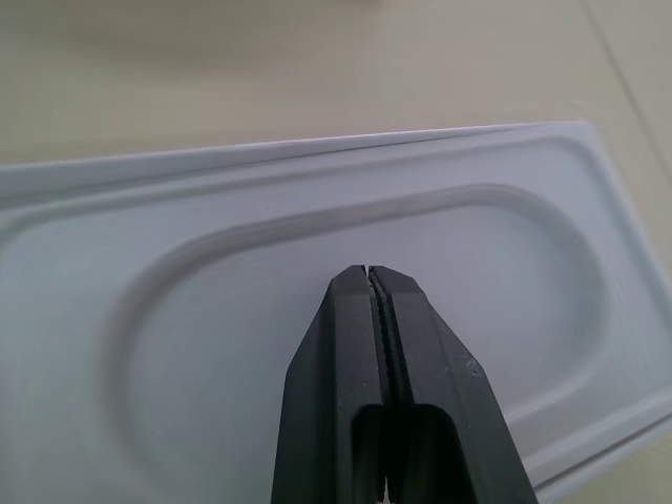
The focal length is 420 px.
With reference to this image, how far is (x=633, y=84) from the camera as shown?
0.211 metres

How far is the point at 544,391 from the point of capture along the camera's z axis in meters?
0.104

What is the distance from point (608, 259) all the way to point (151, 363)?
0.135 metres

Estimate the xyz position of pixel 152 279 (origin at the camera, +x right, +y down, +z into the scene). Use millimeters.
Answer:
(-39, 6, 90)

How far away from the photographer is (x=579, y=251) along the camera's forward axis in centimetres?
12.8

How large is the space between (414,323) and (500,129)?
9.6 cm

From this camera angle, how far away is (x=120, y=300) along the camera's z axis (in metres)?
0.087

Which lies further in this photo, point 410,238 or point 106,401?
point 410,238

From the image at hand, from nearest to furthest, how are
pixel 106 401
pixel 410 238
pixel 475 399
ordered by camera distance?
pixel 475 399 < pixel 106 401 < pixel 410 238

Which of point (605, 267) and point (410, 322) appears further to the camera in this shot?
point (605, 267)

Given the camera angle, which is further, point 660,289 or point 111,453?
point 660,289

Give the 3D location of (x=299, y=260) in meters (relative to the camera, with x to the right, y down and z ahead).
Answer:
(-0.008, 0.002, 0.102)

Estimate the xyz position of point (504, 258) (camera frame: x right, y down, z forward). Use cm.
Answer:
(5.0, 0.2, 11.8)

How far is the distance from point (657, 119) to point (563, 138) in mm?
109

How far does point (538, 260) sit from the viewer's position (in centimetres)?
12.2

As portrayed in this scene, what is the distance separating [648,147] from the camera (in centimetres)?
18.9

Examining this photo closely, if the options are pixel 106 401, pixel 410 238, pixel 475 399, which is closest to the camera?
pixel 475 399

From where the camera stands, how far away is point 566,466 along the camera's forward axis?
0.099 m

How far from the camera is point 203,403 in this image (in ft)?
0.281

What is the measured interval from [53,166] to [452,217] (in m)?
0.101

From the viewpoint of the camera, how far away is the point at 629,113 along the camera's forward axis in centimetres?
19.8

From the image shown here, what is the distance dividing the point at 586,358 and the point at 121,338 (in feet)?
0.389
